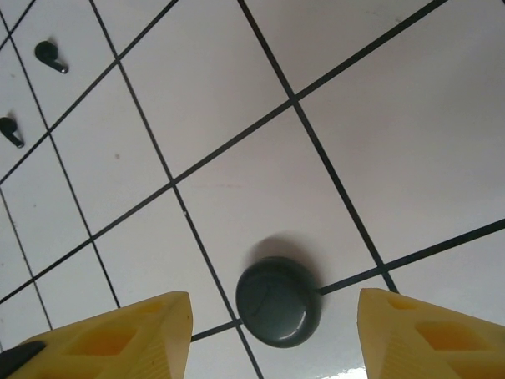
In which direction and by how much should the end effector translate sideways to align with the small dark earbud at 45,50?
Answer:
Laterally, the small dark earbud at 45,50 lies away from the gripper tips by 17.8cm to the left.
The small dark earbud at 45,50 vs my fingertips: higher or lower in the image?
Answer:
The small dark earbud at 45,50 is higher in the image.
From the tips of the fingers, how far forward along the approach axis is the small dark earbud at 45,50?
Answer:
The forward offset of the small dark earbud at 45,50 from the gripper's fingertips along the gripper's pointing direction is 21.0cm.
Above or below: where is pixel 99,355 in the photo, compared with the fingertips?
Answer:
In the photo, pixel 99,355 is below the fingertips.
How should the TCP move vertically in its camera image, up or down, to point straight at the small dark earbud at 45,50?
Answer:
For the fingers to point right at the small dark earbud at 45,50, the wrist-cam view says move up.
